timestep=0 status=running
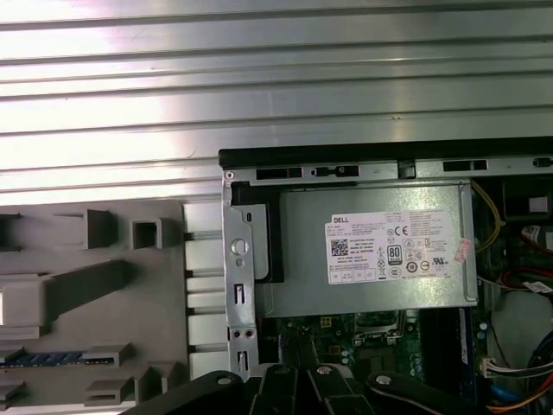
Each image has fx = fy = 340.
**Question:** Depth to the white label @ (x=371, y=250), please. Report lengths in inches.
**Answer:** 8.3 in

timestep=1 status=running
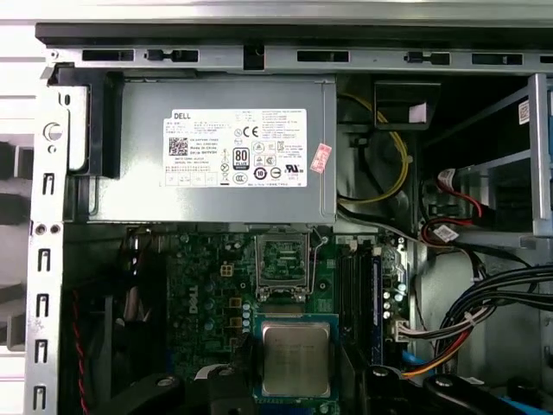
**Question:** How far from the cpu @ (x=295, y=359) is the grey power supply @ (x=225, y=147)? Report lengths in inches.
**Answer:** 4.4 in

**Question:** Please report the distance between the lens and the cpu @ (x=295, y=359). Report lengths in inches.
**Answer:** 5.7 in

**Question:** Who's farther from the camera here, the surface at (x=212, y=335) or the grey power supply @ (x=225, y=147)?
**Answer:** the surface at (x=212, y=335)

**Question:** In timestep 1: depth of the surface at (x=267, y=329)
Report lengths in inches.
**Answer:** 5.8 in

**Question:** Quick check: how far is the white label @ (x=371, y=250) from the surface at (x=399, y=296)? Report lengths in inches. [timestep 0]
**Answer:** 1.3 in

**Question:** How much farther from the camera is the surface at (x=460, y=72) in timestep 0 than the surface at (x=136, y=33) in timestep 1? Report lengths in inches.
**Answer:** 8.2 in

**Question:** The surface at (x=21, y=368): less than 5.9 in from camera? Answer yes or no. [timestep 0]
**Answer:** no

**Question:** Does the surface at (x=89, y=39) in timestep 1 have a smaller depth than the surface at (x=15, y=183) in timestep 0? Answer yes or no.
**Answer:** yes

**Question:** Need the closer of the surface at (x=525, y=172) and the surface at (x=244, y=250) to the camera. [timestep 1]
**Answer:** the surface at (x=525, y=172)

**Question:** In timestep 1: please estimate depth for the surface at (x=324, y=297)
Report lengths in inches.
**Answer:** 12.7 in

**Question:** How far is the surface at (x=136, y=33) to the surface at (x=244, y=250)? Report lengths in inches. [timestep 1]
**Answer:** 8.0 in

